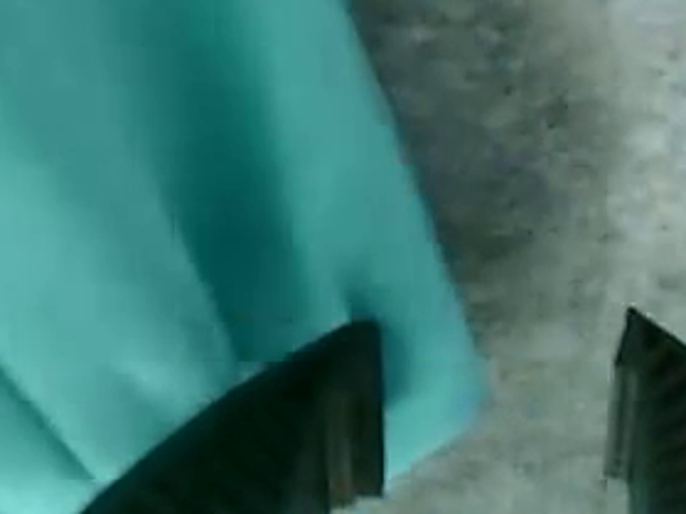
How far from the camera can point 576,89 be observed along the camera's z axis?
0.11 m

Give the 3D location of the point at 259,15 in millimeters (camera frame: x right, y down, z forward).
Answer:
(-8, -24, 110)

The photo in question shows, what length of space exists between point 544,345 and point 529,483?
2.2cm

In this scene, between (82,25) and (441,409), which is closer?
(82,25)

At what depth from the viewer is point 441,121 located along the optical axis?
0.12m

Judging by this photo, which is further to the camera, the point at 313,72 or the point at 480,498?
the point at 480,498

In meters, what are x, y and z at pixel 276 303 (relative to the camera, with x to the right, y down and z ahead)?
(-0.007, 0.005, 0.124)

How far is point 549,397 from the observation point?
0.14 meters

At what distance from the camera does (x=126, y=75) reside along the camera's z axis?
115 millimetres

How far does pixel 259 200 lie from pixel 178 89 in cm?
1.5

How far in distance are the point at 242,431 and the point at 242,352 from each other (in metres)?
0.02

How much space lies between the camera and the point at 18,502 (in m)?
0.14

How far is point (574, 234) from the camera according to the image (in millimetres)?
124

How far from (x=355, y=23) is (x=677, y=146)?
3.7cm

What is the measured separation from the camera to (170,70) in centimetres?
11.5

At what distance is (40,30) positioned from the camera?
112 mm

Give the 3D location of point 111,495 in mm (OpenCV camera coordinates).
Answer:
(-20, 21, 104)

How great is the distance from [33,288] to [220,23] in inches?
1.41

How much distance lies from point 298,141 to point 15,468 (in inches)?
2.03

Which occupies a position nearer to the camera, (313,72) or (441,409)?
(313,72)

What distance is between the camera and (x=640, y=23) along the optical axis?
0.11m
